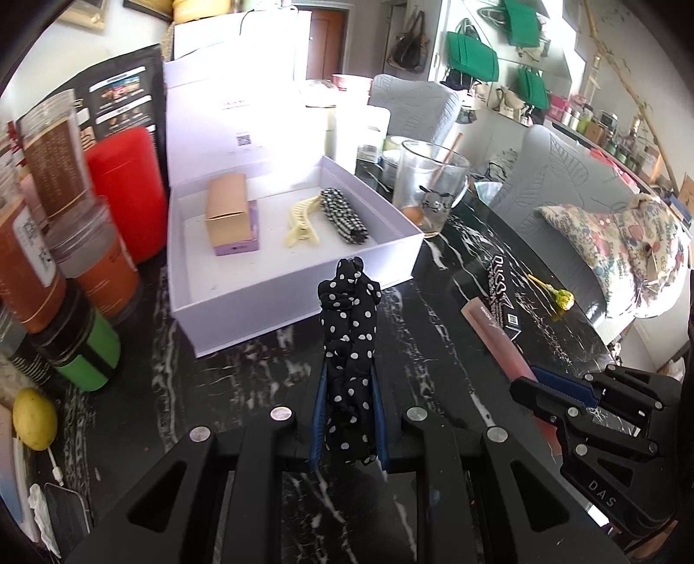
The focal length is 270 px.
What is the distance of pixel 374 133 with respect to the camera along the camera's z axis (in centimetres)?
45.4

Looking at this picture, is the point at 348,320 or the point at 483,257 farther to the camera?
the point at 483,257

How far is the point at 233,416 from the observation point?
16.7 cm

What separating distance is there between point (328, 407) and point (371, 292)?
5.8cm

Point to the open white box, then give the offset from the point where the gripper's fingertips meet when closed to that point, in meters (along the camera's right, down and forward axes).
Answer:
(304, 300), offset (-0.033, -0.030, 0.085)

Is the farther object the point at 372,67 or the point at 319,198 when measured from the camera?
the point at 372,67

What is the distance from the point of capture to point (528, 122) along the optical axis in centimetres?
164.2

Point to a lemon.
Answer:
[35,419]

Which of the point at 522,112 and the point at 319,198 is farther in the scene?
the point at 522,112

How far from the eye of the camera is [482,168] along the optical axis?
173.6cm

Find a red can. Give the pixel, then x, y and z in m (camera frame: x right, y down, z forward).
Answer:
(126, 191), at (-0.226, -0.105, 0.189)

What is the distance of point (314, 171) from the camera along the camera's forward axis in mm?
369

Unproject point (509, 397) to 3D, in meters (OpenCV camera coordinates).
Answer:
(0.147, 0.093, 0.193)

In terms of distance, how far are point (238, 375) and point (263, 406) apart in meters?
0.033

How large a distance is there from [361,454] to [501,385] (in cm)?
17.3

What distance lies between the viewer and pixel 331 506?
5.23 inches

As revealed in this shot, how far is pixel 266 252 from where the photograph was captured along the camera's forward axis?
280mm

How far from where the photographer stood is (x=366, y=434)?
0.321 ft

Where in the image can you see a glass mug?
[430,191]

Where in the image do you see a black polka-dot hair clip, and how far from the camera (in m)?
(349, 321), 0.124 m

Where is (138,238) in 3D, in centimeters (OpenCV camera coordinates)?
(-23.4, -6.3, 22.9)

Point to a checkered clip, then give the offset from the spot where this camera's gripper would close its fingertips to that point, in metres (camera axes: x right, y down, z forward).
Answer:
(345, 215), offset (0.000, -0.127, 0.175)

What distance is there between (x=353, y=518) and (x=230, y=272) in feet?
0.802
